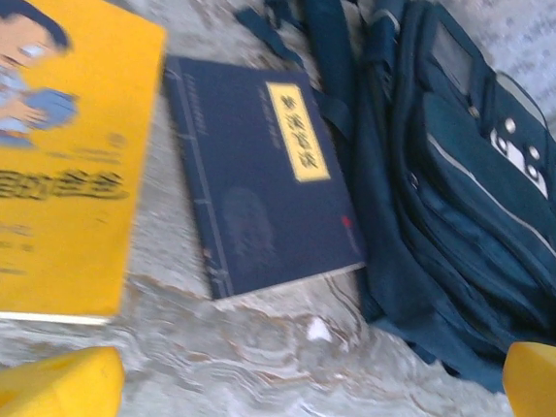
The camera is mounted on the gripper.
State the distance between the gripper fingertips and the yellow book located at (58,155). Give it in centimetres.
19.5 cm
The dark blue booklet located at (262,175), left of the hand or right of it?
left
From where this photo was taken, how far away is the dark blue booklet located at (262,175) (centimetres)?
28.9 cm
